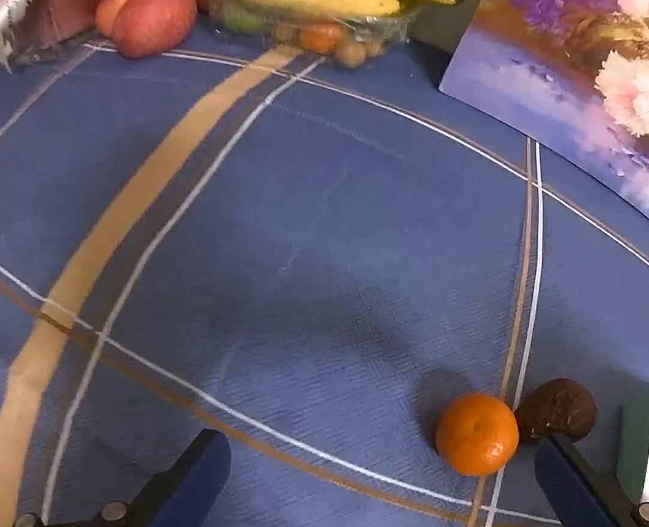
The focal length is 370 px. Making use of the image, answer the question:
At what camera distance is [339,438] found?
0.140m

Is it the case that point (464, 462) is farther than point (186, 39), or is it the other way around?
point (186, 39)

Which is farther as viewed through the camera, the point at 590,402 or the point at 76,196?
the point at 76,196

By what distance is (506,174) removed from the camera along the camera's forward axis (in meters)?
0.238

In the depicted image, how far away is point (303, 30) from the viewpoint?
0.889ft

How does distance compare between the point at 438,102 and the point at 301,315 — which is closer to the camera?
the point at 301,315

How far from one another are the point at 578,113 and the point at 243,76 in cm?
27.1

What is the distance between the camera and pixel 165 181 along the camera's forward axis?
0.639 feet

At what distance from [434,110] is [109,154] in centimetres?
23.4

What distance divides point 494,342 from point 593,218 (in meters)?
0.163

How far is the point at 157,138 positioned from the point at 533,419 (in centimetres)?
26.3

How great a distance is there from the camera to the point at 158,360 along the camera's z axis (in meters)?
0.146

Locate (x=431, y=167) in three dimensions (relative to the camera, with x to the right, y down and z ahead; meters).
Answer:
(0.067, -0.064, 0.226)

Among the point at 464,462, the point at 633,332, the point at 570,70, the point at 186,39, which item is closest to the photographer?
the point at 464,462

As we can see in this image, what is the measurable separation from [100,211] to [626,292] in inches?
13.72

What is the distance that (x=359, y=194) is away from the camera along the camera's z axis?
0.674ft

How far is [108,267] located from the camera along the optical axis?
0.540 ft

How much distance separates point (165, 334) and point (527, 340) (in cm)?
18.2

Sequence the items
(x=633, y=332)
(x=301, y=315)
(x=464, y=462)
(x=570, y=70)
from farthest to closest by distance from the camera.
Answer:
(x=570, y=70), (x=633, y=332), (x=301, y=315), (x=464, y=462)

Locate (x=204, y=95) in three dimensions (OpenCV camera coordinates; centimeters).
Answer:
(-8.9, -12.2, 23.7)

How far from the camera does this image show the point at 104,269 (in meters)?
0.164

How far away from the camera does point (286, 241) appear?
18.4 centimetres

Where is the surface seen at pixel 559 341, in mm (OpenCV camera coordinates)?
(133, 41, 176)
